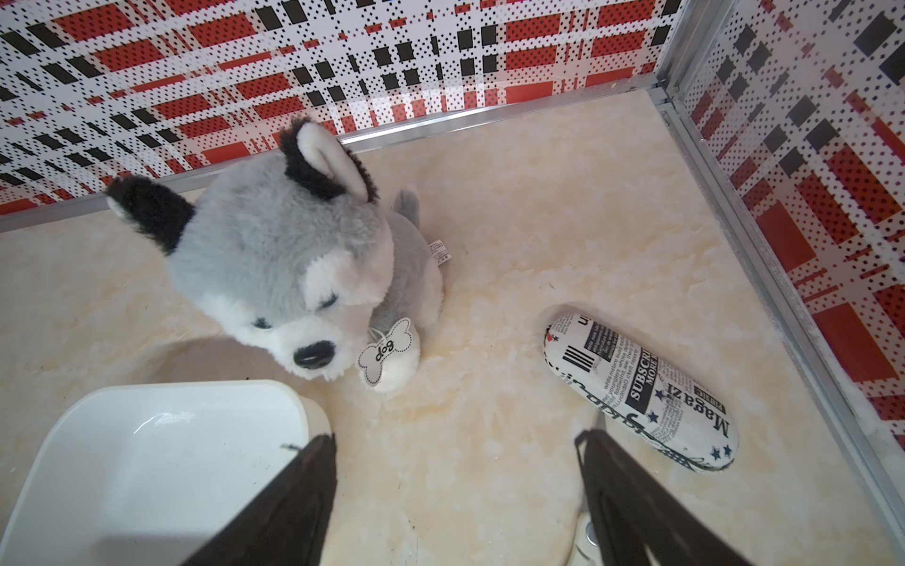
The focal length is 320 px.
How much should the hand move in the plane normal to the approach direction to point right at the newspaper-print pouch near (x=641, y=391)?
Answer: The alignment correction needed for the newspaper-print pouch near (x=641, y=391) in the end effector's frame is 14.9 cm right and 10.4 cm down.
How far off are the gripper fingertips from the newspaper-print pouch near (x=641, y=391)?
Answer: The fingertips are 22.4 cm from the newspaper-print pouch near (x=641, y=391).
